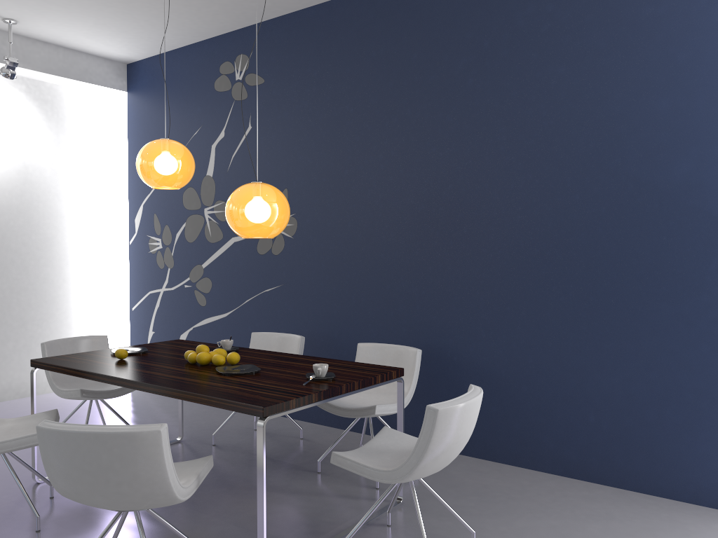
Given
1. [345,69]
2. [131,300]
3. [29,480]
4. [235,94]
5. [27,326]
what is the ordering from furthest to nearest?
1. [131,300]
2. [27,326]
3. [235,94]
4. [345,69]
5. [29,480]

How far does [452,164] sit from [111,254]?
4317 mm

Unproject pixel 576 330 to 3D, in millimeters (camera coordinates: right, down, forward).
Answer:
(1373, 392, 3933)

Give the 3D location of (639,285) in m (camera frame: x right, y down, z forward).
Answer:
(1.67, 0.10, 3.70)

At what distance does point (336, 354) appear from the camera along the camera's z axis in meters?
5.10

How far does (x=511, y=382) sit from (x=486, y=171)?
56.8 inches

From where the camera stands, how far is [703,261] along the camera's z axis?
11.5 feet

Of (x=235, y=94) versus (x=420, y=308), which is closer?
(x=420, y=308)

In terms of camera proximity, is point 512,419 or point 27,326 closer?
point 512,419

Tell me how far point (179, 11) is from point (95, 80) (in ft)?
5.60

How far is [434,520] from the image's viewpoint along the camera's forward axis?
3.35 meters

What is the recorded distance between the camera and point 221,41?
19.2ft

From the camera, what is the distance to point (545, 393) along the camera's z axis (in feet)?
13.3

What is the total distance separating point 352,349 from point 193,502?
1.81 m

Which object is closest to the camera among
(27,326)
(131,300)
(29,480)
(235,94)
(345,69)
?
(29,480)

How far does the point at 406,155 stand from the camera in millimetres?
4655

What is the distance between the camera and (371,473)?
9.09 ft

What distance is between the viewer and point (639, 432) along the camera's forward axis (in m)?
3.72

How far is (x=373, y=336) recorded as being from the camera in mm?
4872

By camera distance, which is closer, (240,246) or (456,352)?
(456,352)

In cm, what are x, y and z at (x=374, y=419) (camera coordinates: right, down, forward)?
(12, 118, 488)

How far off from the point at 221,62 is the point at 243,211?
10.2ft

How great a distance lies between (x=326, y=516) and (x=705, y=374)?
7.43 feet
